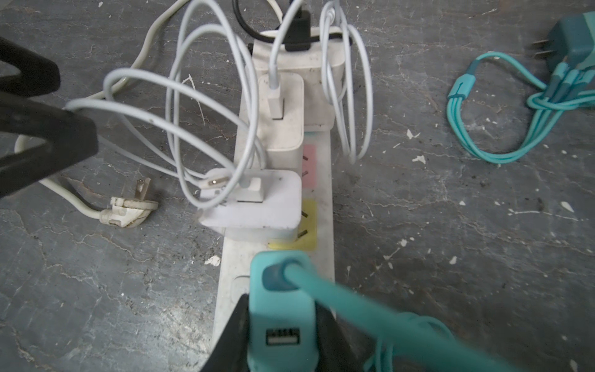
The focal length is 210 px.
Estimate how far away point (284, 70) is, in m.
0.115
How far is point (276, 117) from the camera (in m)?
0.104
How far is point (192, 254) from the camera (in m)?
0.177
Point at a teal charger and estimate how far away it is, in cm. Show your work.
Pixel: (282, 307)
Endpoints: (249, 311), (315, 311)
Size in pixels = 315 - 249 = 66 px
Real size ~ 2.5 cm
Distance from the camera = focal length * real size / size in pixels = 210 * 2.5 / 66 = 8.0 cm
